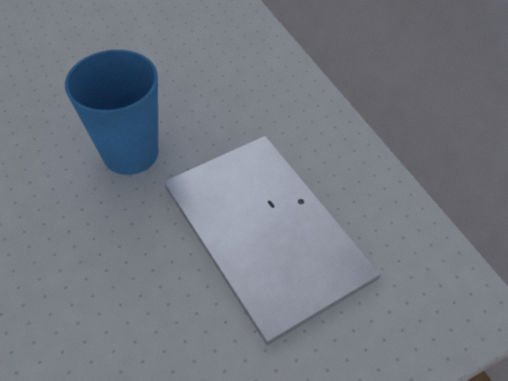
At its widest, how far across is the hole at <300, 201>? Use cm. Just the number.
0.7
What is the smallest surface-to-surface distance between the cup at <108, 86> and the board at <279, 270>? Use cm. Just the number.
3.1
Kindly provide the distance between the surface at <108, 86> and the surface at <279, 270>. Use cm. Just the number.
26.4
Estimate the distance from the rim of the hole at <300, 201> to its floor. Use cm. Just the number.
0.6
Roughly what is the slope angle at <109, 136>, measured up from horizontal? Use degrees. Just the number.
83
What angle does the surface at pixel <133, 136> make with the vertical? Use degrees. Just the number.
7
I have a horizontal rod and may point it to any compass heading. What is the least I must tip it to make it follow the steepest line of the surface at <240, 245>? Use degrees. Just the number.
0
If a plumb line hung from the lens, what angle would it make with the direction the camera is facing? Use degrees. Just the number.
36
